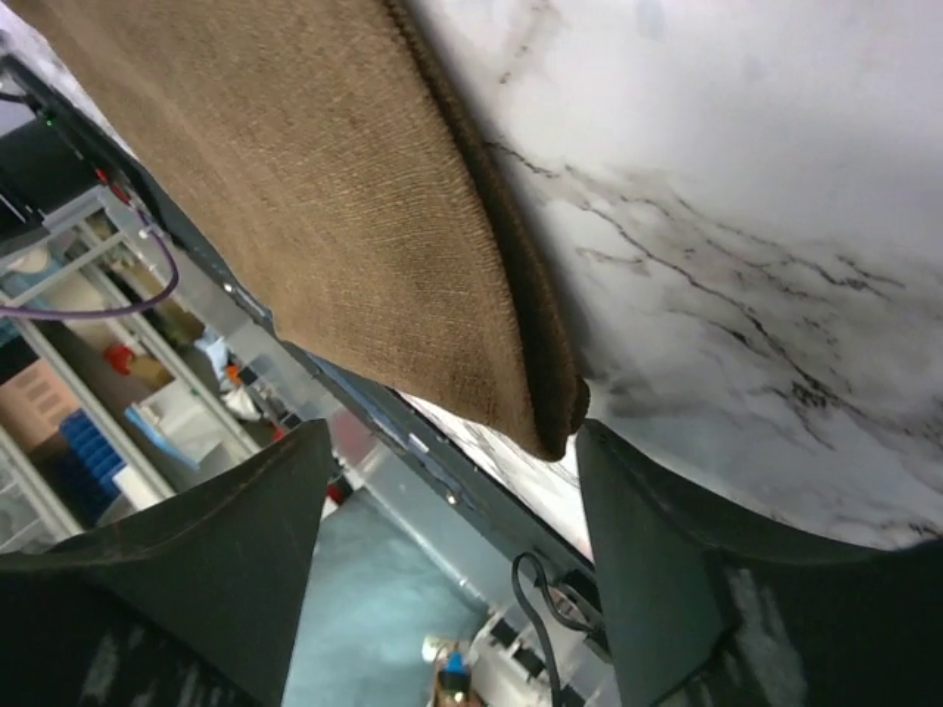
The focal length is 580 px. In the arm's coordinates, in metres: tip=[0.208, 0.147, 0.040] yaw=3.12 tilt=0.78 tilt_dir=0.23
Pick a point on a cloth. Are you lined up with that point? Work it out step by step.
Cloth: at (305, 128)
Spot straight below the gripper: (481, 404)
Offset right in the image ~ -0.068 m
Offset up in the image ~ 0.045 m
Image right, in the arm's axes = (cos(yaw), sin(yaw)) = (cos(3.12), sin(3.12)) = (-1.000, 0.022)
Image up, in the arm's axes = (-sin(yaw), cos(yaw)) = (-0.022, -1.000)
Move = offset right * image right + offset up * image up = -0.068 * (-1.000, 0.022) + 0.045 * (-0.022, -1.000) = (0.067, -0.046) m
New position = tip + move = (0.208, 0.147) + (0.067, -0.046) = (0.275, 0.101) m
Distance to move = sqrt(0.067**2 + (-0.046)**2) = 0.081 m
Lined up (within 0.02 m)? 0.081 >= 0.02, so no
